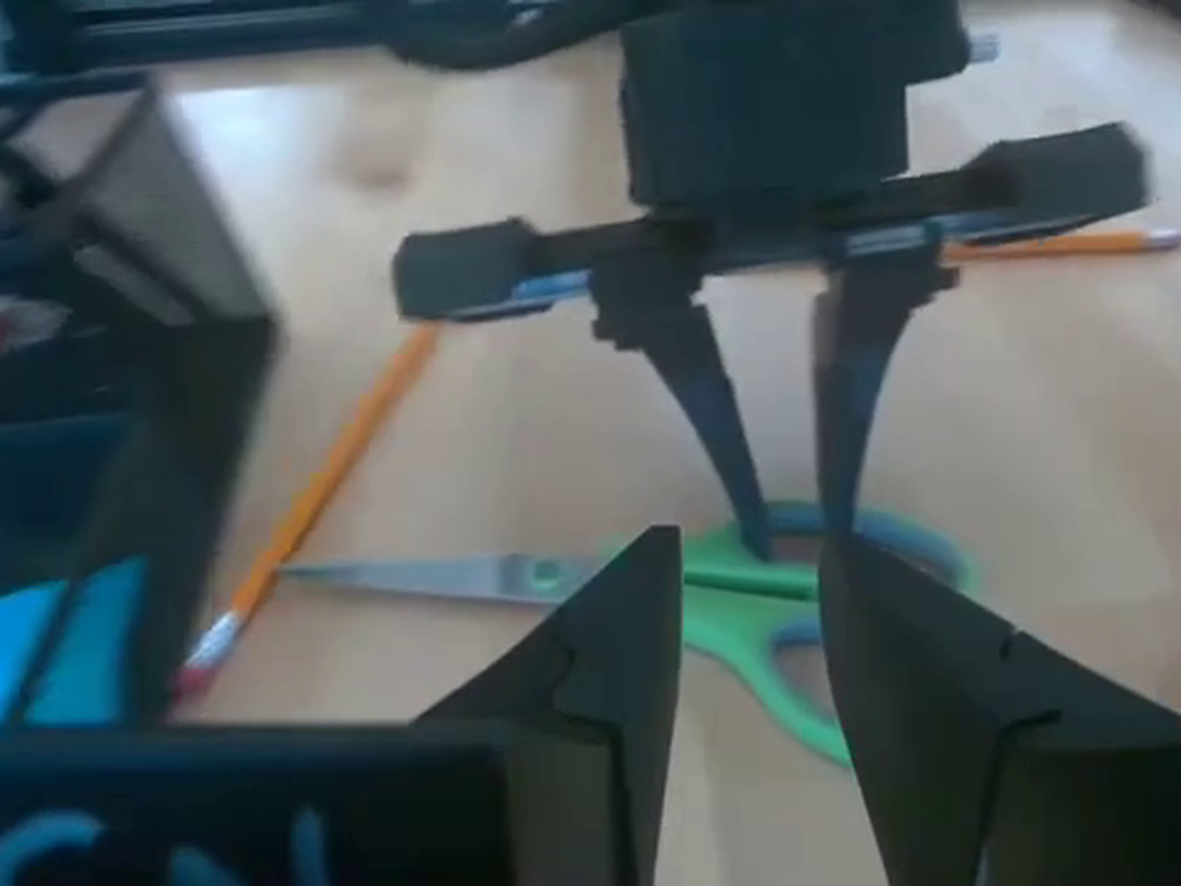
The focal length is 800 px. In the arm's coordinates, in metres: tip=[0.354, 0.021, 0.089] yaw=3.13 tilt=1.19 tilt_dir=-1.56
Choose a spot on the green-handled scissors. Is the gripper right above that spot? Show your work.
Green-handled scissors: pixel (751, 616)
Spot straight below the gripper: (749, 853)
Offset right in the image ≈ 0.003 m
Offset up in the image ≈ 0.061 m
Image right, in the arm's axes = (cos(yaw), sin(yaw)) = (cos(3.13), sin(3.13)) = (-1.000, 0.012)
Image up, in the arm's axes = (-sin(yaw), cos(yaw)) = (-0.012, -1.000)
Move = offset right × image right + offset up × image up = 0.003 × (-1.000, 0.012) + 0.061 × (-0.012, -1.000) = (-0.004, -0.061) m
Target = tip + move = (0.354, 0.021) + (-0.004, -0.061) = (0.350, -0.040) m
Distance to move = √((-0.004)² + (-0.061)²) = 0.061 m
Lined up (within 0.02 m)? 0.061 ≥ 0.02, so no
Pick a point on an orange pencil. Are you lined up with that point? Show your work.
Orange pencil: pixel (1118, 242)
Spot straight below the gripper: (749, 853)
Offset right in the image ≈ 0.169 m
Offset up in the image ≈ 0.240 m
Image right, in the arm's axes = (cos(yaw), sin(yaw)) = (cos(3.13), sin(3.13)) = (-1.000, 0.012)
Image up, in the arm's axes = (-sin(yaw), cos(yaw)) = (-0.012, -1.000)
Move = offset right × image right + offset up × image up = 0.169 × (-1.000, 0.012) + 0.240 × (-0.012, -1.000) = (-0.172, -0.238) m
Target = tip + move = (0.354, 0.021) + (-0.172, -0.238) = (0.182, -0.217) m
Distance to move = √((-0.172)² + (-0.238)²) = 0.294 m
Lined up (within 0.02 m)? 0.294 ≥ 0.02, so no
